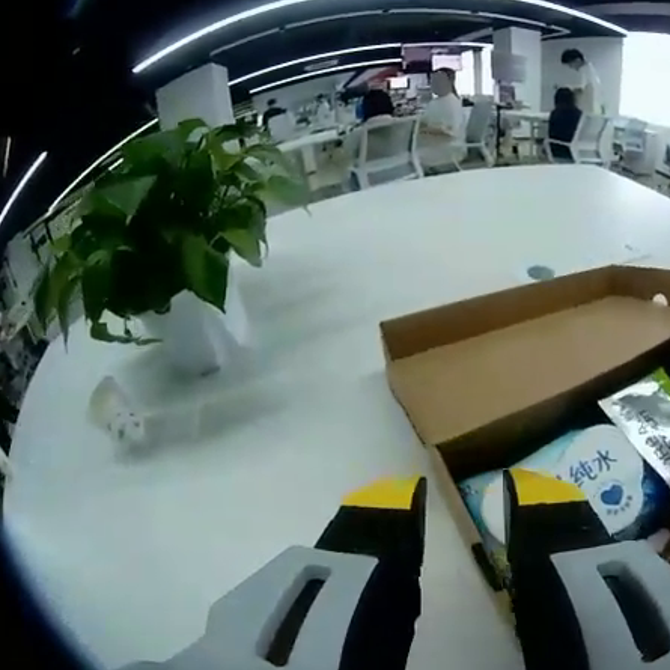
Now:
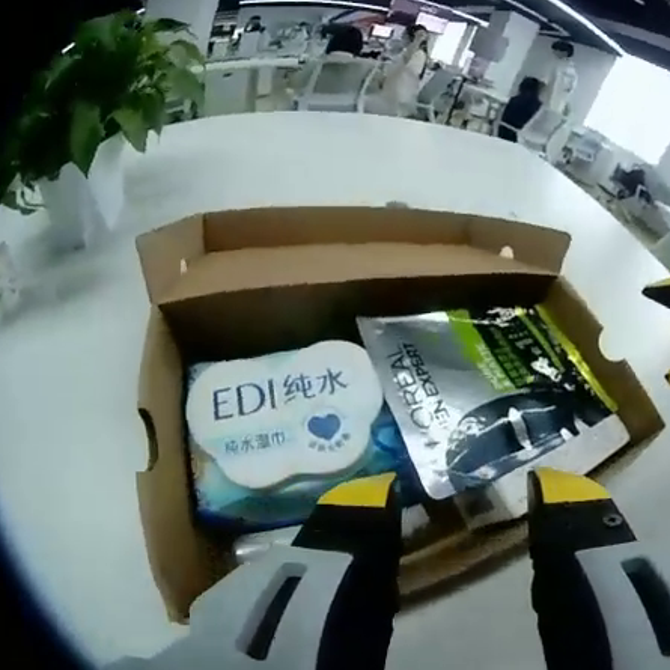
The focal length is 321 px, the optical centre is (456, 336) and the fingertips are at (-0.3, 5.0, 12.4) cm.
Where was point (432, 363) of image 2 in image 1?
[662, 421]
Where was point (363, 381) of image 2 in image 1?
[626, 453]
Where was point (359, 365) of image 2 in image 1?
[618, 441]
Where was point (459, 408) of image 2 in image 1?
out of view
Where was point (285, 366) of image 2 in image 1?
[565, 460]
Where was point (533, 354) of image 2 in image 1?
out of view
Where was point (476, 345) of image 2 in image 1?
out of view
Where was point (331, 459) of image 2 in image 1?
[626, 517]
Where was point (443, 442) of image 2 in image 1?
out of view
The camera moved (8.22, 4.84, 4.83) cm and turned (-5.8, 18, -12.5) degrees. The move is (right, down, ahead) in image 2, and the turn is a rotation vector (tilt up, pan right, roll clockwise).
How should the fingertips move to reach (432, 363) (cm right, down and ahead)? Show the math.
Match in image 1: (662, 421)
Lens distortion: too large to triangulate
Estimated depth ~ 18.4 cm
Right of the camera = (x - centre x) * depth / focal length = (432 - 456) * 18.4 / 321 = -1.4 cm
Down from the camera = (y - centre y) * depth / focal length = (363 - 336) * 18.4 / 321 = 1.5 cm
From the fingertips = (right, down, depth) - fingertips = (-1.4, 1.5, 18.4) - (-0.3, 5.0, 12.4) = (-1.1, -3.5, 6.0) cm
Would closing now pinch that exact spot? no
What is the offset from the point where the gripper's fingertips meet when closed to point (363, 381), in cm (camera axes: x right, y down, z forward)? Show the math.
Match in image 1: (626, 453)
Lens distortion: too large to triangulate
Estimated depth ~ 16.2 cm
Right of the camera ~ -4.8 cm
Down from the camera ~ 2.4 cm
From the fingertips = (right, down, depth) - fingertips = (-4.8, 2.4, 16.2) - (-0.3, 5.0, 12.4) = (-4.5, -2.6, 3.8) cm
Would closing now pinch that exact spot? no
